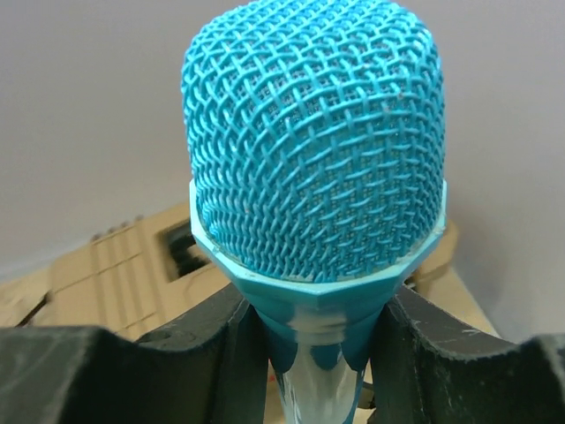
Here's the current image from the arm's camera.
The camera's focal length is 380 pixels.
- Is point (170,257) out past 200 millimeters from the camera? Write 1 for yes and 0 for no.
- 1
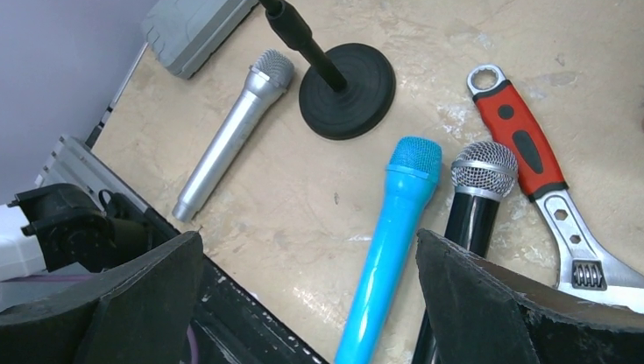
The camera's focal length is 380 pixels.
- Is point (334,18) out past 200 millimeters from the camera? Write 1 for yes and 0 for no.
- 1
